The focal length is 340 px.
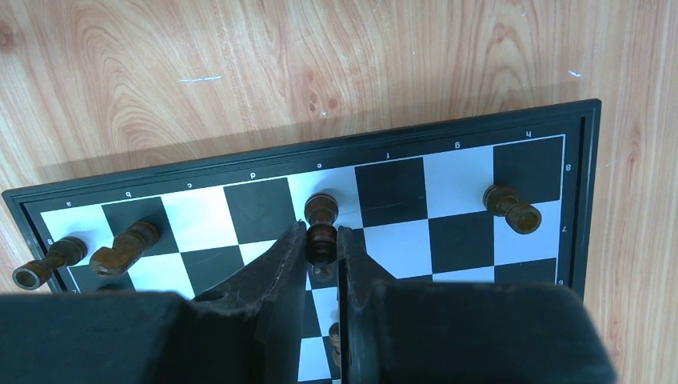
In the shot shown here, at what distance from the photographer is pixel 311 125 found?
0.631 feet

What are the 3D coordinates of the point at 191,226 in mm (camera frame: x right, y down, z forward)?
(-81, 21, 192)

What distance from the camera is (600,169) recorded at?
7.75 inches

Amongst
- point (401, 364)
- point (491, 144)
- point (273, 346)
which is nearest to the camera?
point (401, 364)

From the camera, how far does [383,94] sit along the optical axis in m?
0.19

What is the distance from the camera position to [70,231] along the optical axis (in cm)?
19.6

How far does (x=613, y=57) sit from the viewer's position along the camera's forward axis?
0.18m

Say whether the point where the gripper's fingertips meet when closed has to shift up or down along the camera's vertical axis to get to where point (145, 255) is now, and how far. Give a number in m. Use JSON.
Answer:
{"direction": "down", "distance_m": 0.020}

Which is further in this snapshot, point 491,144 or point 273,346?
point 491,144

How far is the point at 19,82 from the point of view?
18.8 centimetres

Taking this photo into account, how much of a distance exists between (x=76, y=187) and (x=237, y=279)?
0.507 feet

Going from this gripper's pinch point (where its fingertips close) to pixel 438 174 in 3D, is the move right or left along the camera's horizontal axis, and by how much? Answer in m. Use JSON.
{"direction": "right", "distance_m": 0.060}

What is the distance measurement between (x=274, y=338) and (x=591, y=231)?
22.1cm

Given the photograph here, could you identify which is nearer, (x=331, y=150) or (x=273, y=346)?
(x=273, y=346)

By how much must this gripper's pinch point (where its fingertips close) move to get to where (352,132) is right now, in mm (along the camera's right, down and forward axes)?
(15, -50, 44)

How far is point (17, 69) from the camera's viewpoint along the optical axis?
0.609 ft

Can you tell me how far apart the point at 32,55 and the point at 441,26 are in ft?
0.71

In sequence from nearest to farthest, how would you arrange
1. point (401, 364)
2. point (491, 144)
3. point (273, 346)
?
point (401, 364)
point (273, 346)
point (491, 144)

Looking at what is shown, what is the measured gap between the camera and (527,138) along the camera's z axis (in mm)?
172

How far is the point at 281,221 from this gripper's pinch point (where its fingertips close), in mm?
47

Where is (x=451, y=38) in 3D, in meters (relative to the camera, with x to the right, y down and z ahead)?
(0.060, -0.078, 0.176)

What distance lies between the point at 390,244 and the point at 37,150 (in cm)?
21.4

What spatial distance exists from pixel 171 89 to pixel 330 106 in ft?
0.29

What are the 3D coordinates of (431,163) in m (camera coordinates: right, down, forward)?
(0.049, -0.014, 0.177)

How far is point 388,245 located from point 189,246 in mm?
114

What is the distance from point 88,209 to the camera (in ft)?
0.62

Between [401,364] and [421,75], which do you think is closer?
[401,364]
